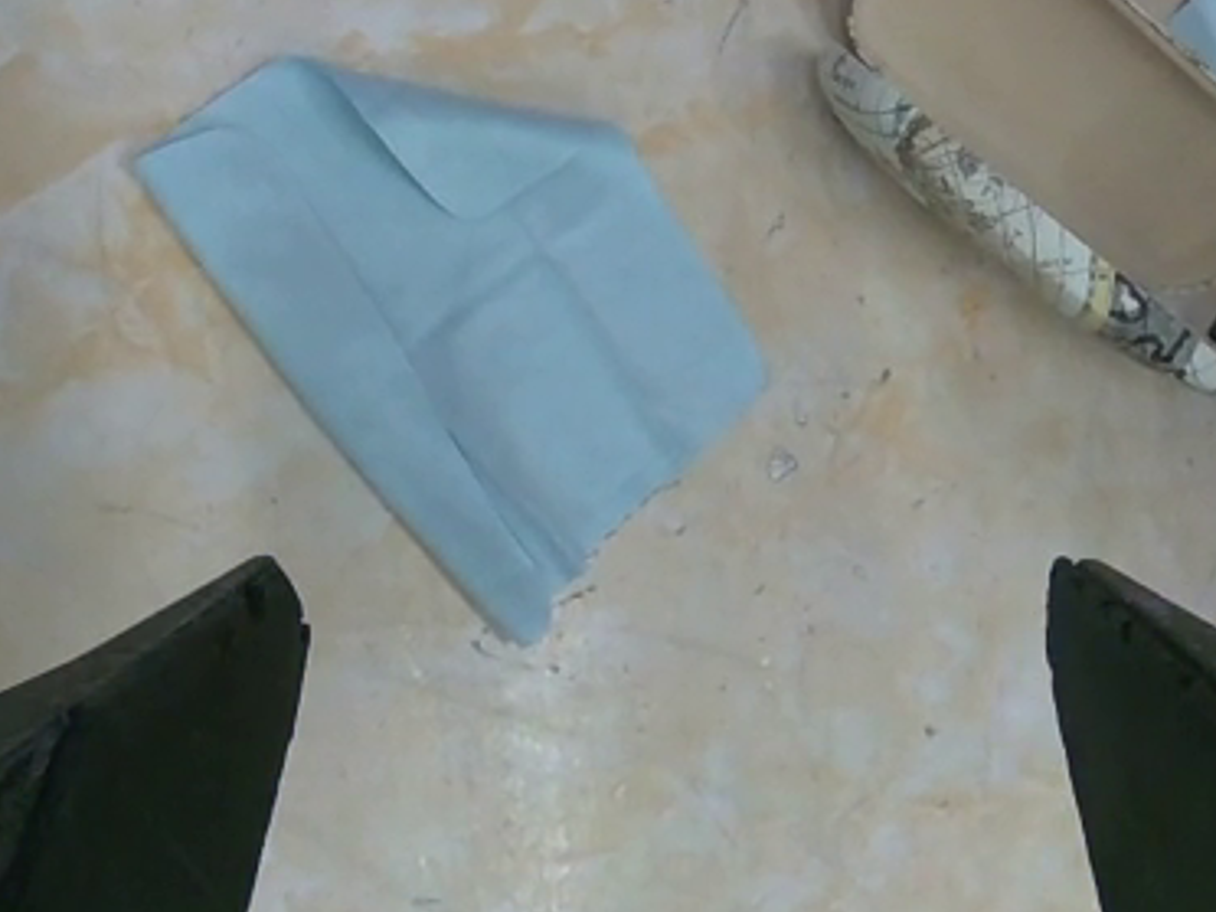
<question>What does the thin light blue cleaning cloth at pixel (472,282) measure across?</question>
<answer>0.131 m</answer>
